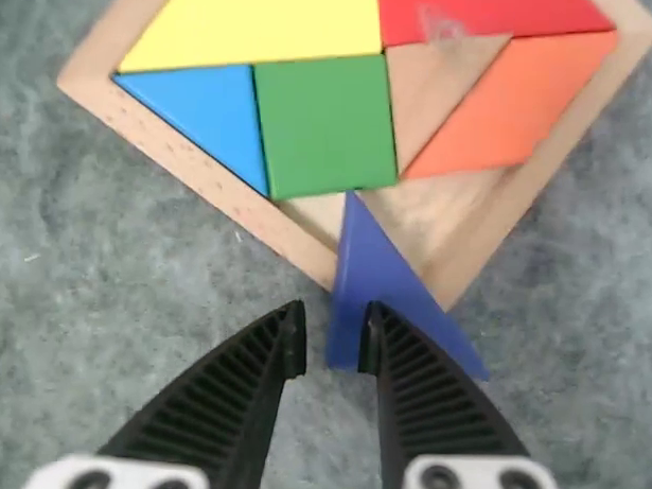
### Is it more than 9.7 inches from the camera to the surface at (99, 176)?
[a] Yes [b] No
b

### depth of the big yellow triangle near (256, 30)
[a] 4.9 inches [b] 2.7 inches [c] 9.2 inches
a

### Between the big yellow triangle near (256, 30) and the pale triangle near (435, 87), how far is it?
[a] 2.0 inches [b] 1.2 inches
a

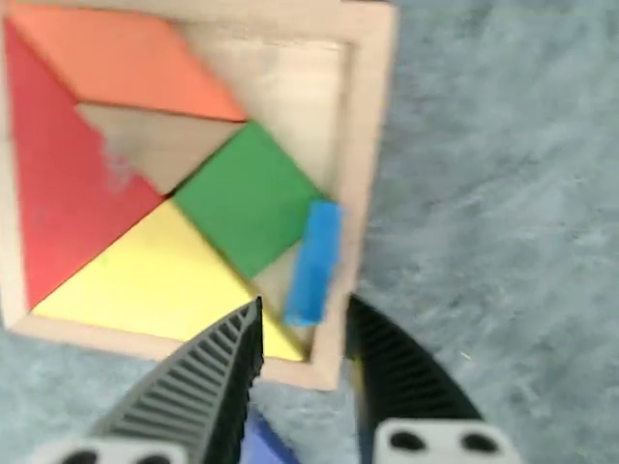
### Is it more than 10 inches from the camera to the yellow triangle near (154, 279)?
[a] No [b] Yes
a

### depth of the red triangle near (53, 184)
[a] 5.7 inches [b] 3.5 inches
a

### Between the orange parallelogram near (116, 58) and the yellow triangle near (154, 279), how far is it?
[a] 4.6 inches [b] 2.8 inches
b

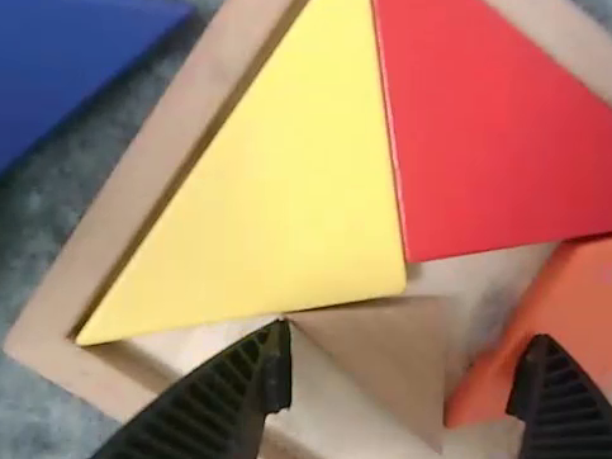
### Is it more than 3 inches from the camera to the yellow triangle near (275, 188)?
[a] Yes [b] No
a

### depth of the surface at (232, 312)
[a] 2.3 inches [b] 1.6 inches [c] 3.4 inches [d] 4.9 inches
d

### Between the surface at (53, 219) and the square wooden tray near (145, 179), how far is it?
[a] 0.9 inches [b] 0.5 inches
a

